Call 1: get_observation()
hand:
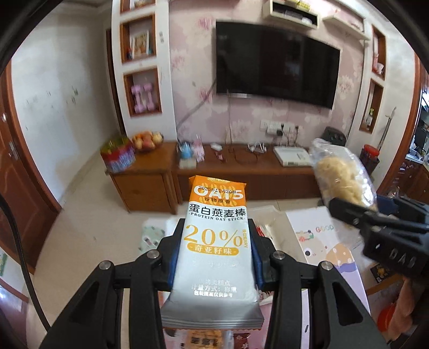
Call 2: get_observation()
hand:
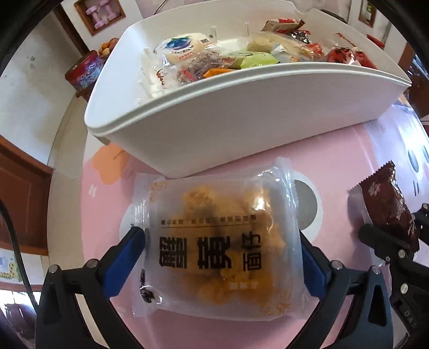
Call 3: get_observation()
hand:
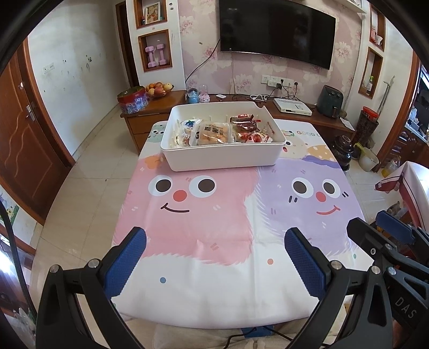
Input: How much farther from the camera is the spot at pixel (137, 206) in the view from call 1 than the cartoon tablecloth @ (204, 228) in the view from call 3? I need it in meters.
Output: 0.94 meters.
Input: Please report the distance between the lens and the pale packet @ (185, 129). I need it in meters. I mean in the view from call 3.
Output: 0.52 meters.
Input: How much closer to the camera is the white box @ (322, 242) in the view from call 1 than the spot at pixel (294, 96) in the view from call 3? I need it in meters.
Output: 0.99 meters.
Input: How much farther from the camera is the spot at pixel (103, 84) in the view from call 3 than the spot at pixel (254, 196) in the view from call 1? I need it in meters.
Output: 0.44 meters.
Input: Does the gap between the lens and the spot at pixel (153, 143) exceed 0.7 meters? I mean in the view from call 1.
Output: Yes.
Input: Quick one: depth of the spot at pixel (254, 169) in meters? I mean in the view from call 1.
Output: 1.21 meters.
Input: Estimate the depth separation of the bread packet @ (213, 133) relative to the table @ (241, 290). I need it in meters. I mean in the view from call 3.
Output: 0.18 meters.
